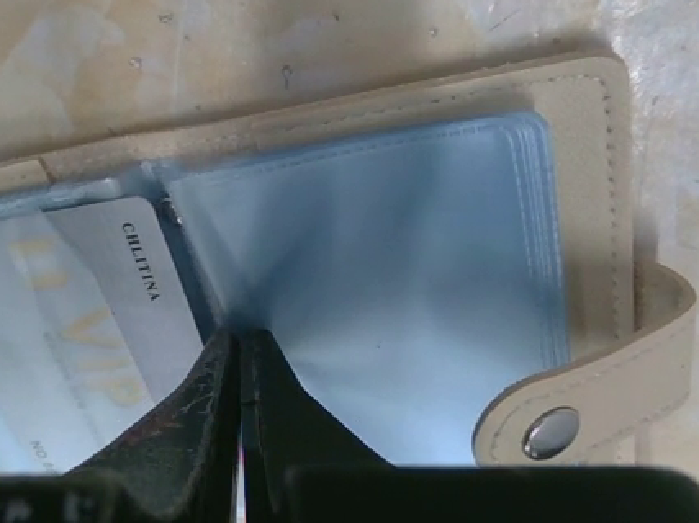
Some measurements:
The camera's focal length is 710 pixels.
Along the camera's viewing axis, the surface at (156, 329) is 0.147 m out.
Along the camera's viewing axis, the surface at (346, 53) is 0.117 m out.
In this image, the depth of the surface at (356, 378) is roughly 0.148 m.
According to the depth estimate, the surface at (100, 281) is 0.142 m from the camera.
